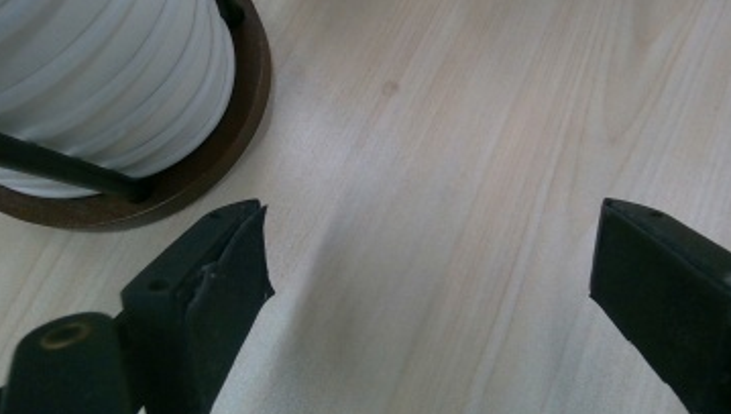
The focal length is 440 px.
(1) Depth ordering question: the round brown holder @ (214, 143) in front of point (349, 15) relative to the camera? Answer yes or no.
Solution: Yes
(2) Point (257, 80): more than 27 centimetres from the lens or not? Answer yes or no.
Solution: No
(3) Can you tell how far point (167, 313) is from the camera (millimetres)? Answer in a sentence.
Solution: From where the picture was taken, point (167, 313) is about 63 millimetres away.
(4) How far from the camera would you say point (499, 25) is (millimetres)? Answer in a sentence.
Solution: Measured from the camera, point (499, 25) is 166 millimetres away.
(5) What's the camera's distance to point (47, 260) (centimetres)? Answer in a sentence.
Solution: Point (47, 260) appears at a camera distance of 14.8 centimetres.
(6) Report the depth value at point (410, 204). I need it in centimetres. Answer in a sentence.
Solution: In this image, the depth of point (410, 204) is roughly 15.2 centimetres.
